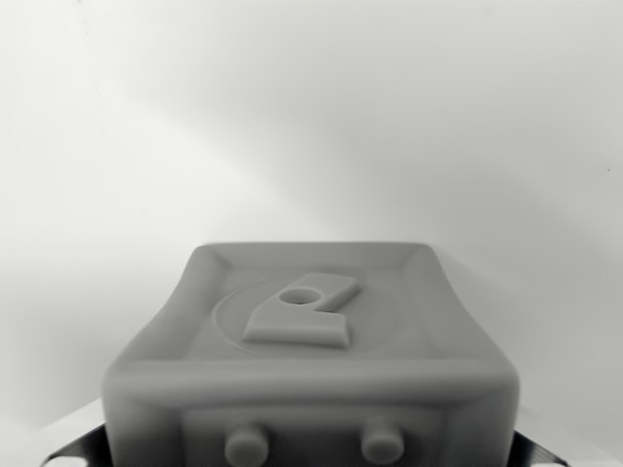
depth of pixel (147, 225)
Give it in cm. About 11.6cm.
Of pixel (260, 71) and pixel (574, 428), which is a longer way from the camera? Pixel (574, 428).
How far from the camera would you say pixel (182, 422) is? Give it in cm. About 7.0cm.
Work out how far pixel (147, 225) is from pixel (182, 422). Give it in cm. About 5.8cm.
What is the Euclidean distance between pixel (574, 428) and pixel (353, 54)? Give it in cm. About 11.1cm.
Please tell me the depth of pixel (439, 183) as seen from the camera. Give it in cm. About 11.3cm.
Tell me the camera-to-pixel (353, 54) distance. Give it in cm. About 10.5cm.
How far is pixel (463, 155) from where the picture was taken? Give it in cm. About 11.1cm.
